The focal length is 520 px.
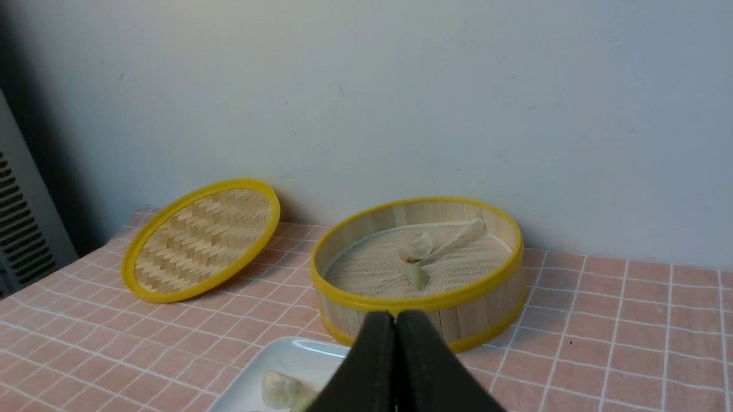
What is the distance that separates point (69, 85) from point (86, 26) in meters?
0.151

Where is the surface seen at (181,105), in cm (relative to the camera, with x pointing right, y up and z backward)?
(-31.8, 18.1, -89.5)

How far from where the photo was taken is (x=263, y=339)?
2.074 feet

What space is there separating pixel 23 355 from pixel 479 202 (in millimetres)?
643

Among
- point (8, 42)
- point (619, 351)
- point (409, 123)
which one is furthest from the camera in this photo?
point (8, 42)

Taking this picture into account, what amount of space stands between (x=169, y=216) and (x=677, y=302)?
74.1cm

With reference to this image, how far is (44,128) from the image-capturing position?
111.1cm

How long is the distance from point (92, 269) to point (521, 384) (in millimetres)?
707

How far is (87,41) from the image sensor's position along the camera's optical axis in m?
0.918

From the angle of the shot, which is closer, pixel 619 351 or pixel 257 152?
pixel 619 351

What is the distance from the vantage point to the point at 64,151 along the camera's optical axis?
1119 mm

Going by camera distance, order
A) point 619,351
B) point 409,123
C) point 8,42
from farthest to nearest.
1. point 8,42
2. point 409,123
3. point 619,351

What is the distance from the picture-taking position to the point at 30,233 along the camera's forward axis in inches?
42.37

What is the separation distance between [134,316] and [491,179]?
20.77 inches

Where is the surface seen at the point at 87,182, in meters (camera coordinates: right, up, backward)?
(-0.609, 0.061, -1.138)

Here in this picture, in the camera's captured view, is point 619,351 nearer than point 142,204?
Yes

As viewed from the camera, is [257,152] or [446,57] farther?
[257,152]

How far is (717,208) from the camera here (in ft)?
1.955

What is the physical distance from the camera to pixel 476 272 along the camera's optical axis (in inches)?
24.99

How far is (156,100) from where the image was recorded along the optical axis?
91.6cm

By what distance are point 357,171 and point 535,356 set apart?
0.385 m

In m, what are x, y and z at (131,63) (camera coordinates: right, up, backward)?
(-0.405, 0.254, -0.898)

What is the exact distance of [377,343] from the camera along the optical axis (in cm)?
9.9
